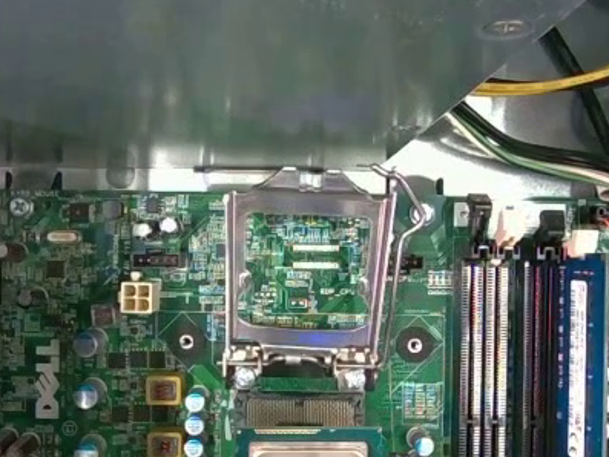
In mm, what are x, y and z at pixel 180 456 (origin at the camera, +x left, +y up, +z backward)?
(40, -73, -189)

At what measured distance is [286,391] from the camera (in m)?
0.197

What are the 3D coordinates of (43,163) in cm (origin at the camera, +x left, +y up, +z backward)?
(8.7, 2.2, -19.8)

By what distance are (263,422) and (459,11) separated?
15.7cm

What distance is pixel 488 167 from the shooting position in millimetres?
211

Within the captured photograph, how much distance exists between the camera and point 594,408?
0.172 meters

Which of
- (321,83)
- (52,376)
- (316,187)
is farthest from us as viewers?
(52,376)

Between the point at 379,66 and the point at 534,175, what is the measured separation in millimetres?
136

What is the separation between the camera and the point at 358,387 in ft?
0.650

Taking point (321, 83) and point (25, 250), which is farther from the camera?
point (25, 250)

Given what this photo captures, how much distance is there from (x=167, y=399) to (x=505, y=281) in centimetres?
11.6

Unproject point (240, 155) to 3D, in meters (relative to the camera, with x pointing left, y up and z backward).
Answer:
(0.019, 0.021, -0.179)

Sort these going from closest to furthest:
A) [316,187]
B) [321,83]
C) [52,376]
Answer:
[321,83] < [316,187] < [52,376]

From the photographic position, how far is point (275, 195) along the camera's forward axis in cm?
17.2

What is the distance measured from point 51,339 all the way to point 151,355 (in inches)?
1.33

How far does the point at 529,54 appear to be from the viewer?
0.709ft

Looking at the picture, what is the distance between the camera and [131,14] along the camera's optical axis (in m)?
0.070

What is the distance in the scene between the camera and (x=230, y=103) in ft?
0.373

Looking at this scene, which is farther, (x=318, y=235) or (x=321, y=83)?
(x=318, y=235)

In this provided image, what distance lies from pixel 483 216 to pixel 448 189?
24 mm

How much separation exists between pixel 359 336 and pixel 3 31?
14.3cm

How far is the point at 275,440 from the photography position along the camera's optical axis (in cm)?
15.0

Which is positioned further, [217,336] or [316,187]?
[217,336]
